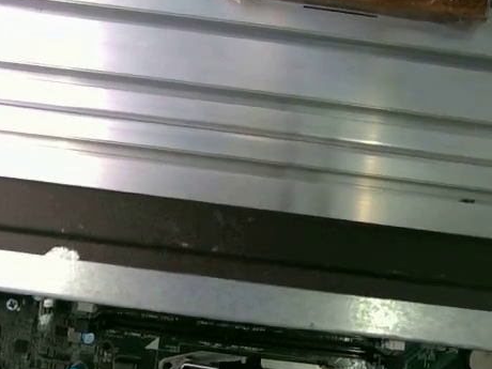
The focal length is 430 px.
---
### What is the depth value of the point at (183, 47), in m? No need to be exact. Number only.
0.25

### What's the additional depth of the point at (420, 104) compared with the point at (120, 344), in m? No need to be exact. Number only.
0.06

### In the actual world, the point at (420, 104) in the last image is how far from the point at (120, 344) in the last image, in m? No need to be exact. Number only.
0.22

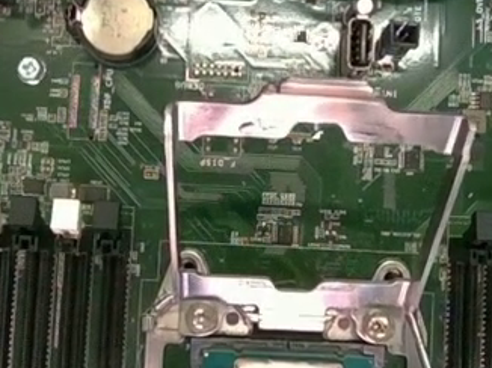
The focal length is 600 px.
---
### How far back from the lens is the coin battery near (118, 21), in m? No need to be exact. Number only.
0.16

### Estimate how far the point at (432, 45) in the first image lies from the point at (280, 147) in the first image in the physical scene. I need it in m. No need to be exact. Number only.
0.11

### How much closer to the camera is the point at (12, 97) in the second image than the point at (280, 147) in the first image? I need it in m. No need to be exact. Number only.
0.09

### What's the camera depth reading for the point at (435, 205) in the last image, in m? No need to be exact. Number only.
0.17

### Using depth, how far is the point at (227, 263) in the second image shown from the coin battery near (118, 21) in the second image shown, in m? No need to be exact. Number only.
0.07

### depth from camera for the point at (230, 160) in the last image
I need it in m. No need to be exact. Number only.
0.17

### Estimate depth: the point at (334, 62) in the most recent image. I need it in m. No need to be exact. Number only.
0.17

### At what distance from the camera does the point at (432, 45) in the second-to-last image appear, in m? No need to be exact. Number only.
0.26

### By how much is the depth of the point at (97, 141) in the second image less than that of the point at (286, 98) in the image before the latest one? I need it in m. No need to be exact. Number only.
0.09

